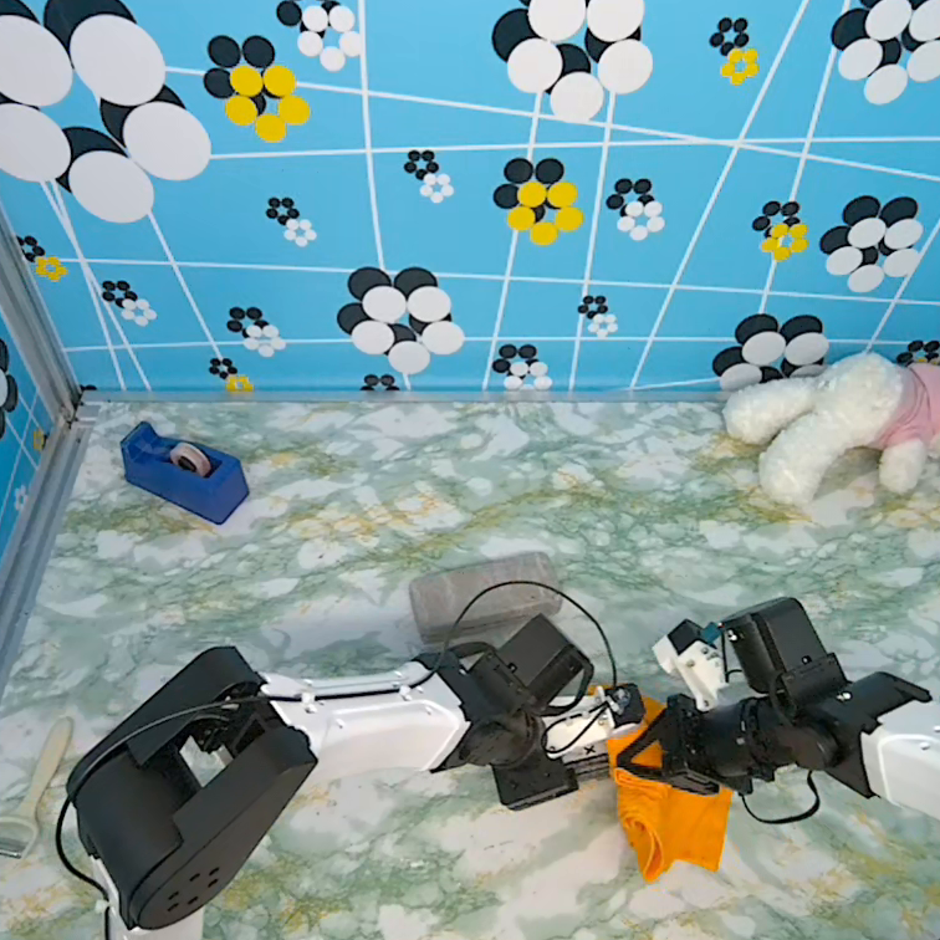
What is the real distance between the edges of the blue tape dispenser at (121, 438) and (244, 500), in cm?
16.5
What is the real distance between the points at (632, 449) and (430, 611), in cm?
36.5
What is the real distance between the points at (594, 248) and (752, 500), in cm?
36.1
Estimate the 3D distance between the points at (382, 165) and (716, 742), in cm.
69.0
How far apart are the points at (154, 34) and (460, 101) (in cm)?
31.0
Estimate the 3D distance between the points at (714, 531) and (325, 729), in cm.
69.0
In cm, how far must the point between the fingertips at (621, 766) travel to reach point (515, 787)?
10.6
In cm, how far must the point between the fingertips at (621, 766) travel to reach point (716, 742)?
11.9
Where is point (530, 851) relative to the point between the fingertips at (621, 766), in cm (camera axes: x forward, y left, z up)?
1.7, 8.2, -8.5
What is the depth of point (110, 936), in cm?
55.4
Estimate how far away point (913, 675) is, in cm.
97.1
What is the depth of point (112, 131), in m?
0.98
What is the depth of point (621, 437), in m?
1.19
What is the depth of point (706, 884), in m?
0.84
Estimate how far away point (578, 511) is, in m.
1.11
